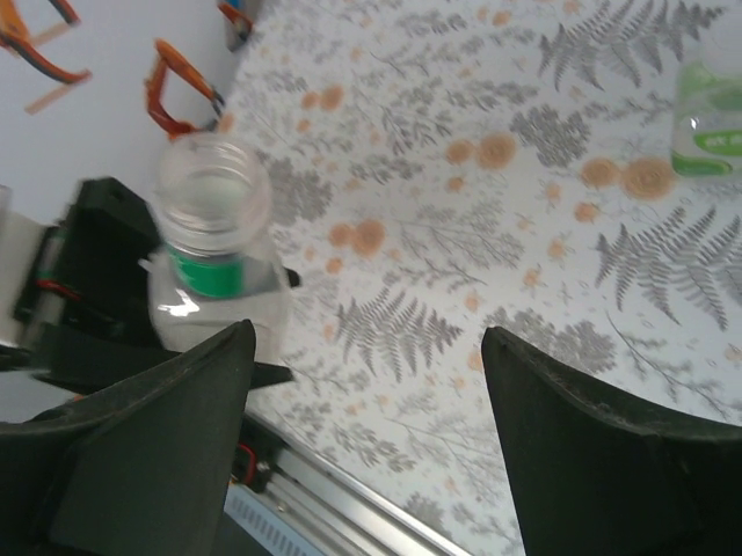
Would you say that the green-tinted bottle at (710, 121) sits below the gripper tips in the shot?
No.
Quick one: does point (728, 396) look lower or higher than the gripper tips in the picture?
In the picture, point (728, 396) appears lower than the gripper tips.
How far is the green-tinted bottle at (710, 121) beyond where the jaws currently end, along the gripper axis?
7.4 inches more.
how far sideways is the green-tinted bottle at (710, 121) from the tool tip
Best guess: 8.7 inches right.
